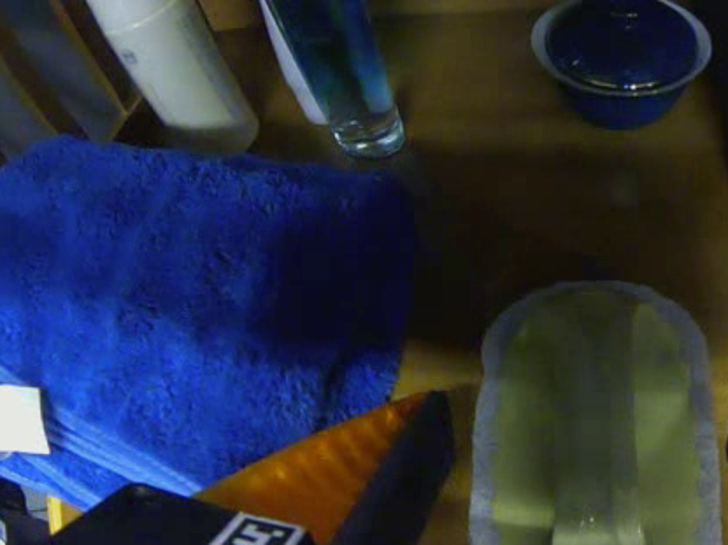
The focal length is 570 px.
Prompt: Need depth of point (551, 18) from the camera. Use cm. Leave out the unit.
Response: 22.6

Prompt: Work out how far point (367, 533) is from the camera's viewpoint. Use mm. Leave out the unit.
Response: 98

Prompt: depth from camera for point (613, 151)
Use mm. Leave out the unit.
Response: 235

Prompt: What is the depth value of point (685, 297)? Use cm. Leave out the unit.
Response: 19.3

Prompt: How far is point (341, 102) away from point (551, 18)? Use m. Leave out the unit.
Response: 0.105

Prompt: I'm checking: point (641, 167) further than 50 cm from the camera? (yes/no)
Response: no

